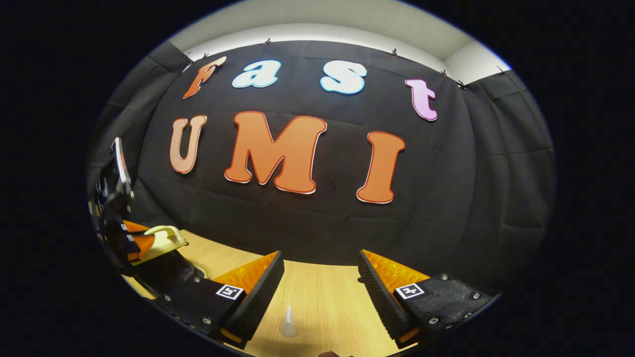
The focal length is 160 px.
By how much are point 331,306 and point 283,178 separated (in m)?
0.52

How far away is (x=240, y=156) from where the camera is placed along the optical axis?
1.728ft

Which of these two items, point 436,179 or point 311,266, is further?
point 311,266

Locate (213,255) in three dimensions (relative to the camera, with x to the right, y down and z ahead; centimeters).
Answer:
(-45.4, 30.7, 57.0)

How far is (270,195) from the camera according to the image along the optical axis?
1.835ft

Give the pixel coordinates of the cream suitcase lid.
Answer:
[161,237]

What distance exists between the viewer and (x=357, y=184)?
55.1cm

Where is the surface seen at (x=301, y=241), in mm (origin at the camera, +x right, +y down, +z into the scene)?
(-56, 205, 608)

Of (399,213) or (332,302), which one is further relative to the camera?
(399,213)

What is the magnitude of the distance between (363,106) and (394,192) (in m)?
0.38

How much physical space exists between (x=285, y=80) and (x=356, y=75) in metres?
0.29

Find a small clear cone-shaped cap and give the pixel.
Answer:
(287,323)

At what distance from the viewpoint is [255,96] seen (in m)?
0.49

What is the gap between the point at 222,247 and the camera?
0.66 m

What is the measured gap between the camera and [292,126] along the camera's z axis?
50.8 centimetres

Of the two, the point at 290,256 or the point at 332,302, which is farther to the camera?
the point at 290,256

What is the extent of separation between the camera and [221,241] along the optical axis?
2.078ft

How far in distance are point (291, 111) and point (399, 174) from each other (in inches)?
18.43

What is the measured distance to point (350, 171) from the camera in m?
0.54

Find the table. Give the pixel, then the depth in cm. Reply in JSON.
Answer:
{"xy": [327, 297], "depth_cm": 46.7}
